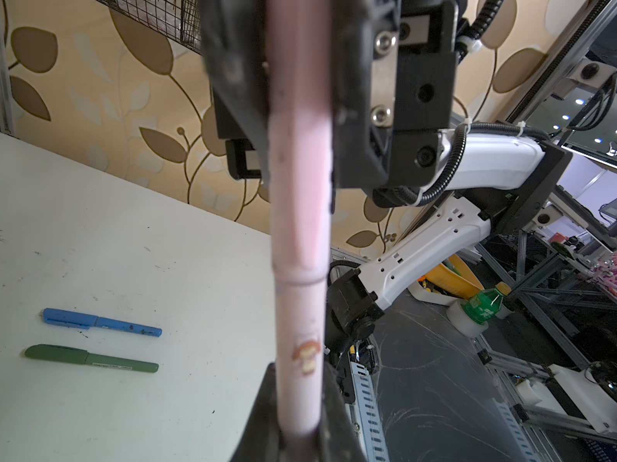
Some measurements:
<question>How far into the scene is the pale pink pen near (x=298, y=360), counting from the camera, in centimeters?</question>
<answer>Its depth is about 5.7 cm.</answer>
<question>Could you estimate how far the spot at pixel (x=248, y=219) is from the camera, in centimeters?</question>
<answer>71.7 cm or so.</answer>
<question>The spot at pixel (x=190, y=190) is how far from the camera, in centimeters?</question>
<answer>Looks like 66.2 cm.</answer>
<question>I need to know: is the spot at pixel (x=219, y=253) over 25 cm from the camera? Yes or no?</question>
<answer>Yes.</answer>
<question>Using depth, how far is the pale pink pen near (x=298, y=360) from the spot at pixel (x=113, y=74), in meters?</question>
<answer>About 0.697 m.</answer>
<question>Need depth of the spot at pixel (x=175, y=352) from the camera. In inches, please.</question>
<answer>The depth is 14.2 in.</answer>
